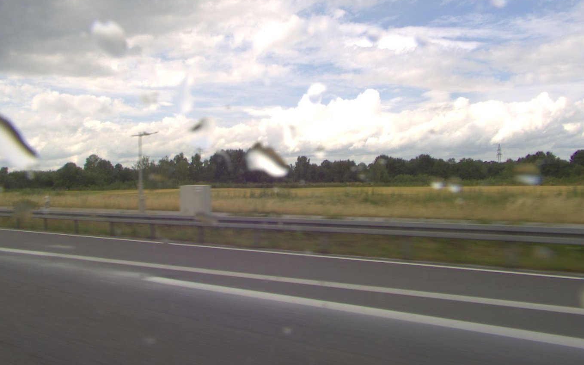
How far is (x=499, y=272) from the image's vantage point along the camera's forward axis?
8.14 metres

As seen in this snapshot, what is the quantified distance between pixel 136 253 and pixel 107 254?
0.67m

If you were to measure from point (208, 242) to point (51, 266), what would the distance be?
517cm

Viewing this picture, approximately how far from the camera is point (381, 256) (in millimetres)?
10463

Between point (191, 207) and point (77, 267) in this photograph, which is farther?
point (191, 207)

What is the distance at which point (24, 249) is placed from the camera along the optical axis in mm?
10625

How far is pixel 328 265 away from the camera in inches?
342

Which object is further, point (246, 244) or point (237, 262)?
point (246, 244)

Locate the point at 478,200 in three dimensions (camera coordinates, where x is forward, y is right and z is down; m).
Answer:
(31.89, 13.31, 1.29)

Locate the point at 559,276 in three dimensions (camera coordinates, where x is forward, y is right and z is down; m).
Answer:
(7.88, 4.65, 1.59)

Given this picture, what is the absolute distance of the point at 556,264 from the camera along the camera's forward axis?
8.97 meters

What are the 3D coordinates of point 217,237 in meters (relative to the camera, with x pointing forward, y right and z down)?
(14.44, -2.61, 1.84)

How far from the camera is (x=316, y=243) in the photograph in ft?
39.8

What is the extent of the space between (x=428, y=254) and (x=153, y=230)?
8290 millimetres

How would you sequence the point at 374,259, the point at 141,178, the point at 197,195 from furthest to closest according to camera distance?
the point at 141,178
the point at 197,195
the point at 374,259

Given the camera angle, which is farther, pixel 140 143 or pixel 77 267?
pixel 140 143

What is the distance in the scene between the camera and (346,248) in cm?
1225

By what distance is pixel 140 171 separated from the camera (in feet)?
62.1

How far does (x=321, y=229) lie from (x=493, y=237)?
3.70 metres

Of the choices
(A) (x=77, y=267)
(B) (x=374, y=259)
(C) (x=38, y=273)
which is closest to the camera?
(C) (x=38, y=273)

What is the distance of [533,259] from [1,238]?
1487 centimetres

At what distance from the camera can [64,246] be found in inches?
442

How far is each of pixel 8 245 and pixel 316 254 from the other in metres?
8.61
